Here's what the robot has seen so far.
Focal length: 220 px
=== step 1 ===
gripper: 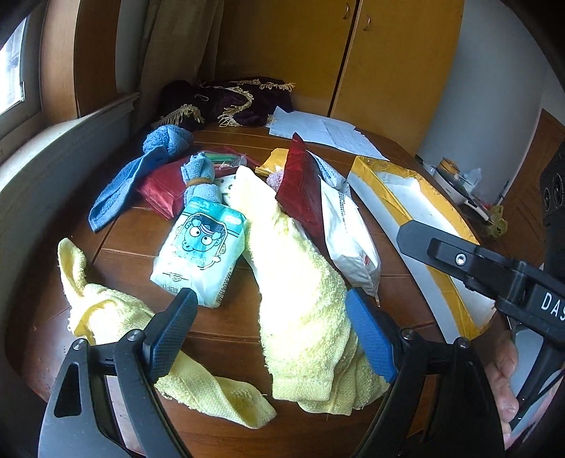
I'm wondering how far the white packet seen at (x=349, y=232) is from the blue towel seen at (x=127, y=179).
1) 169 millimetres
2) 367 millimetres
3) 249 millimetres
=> 3
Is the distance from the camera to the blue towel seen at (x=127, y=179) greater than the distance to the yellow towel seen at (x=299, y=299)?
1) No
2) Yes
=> 2
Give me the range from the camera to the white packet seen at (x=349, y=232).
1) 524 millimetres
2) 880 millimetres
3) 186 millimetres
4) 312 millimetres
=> 3
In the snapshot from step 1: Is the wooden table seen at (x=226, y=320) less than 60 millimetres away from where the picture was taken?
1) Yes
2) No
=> 2
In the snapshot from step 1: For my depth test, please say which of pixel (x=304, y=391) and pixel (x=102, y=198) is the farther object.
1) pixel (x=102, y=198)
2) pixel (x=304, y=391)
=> 1
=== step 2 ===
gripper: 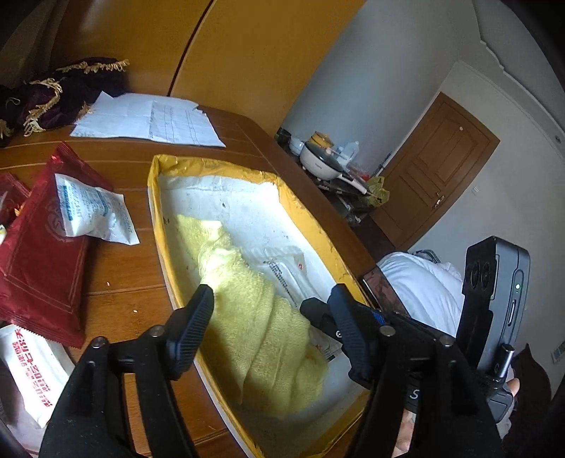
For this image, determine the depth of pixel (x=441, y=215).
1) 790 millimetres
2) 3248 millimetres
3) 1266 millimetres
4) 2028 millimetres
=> 4
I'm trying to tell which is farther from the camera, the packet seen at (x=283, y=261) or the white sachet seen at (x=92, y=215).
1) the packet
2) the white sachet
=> 1
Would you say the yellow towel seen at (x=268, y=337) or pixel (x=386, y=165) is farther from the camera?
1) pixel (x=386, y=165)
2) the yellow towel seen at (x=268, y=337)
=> 1
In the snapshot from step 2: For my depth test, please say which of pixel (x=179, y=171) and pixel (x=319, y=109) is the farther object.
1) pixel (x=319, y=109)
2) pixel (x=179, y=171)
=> 1
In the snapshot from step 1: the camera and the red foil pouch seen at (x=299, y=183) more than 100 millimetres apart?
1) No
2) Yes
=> 2
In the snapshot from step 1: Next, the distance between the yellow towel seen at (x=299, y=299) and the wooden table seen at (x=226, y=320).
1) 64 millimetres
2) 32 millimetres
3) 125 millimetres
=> 1
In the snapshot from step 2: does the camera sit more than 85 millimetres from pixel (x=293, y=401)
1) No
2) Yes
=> 2
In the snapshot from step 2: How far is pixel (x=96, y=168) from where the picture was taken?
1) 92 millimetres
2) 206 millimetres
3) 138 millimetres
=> 2
